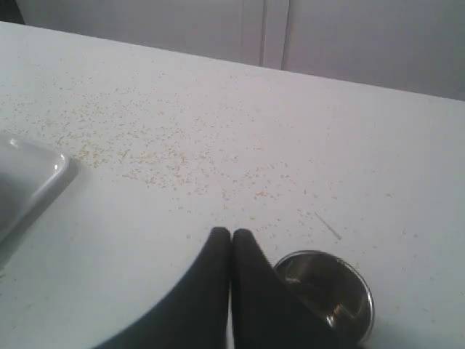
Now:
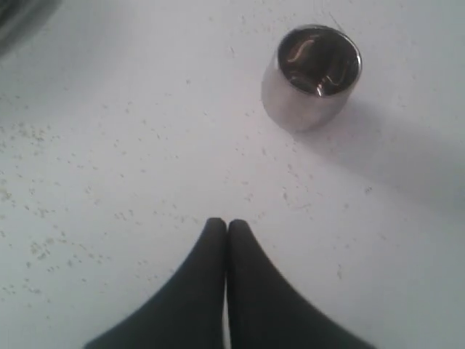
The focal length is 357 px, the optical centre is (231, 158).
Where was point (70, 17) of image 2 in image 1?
[35, 245]
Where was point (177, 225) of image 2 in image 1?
out of view
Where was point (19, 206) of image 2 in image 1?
out of view
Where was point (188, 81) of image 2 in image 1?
hidden
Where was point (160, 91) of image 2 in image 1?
hidden
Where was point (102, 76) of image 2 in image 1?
[62, 317]
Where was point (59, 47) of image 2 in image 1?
[17, 284]
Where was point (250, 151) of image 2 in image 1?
out of view
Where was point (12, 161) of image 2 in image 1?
out of view
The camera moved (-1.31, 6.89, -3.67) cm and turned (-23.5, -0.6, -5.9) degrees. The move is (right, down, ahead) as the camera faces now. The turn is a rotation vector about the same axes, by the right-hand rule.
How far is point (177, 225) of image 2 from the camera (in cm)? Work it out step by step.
Match in image 1: out of view, so can't triangulate
Depth: about 31.0 cm
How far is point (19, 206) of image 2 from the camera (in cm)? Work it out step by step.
Match in image 1: out of view, so can't triangulate
Depth: about 31.1 cm
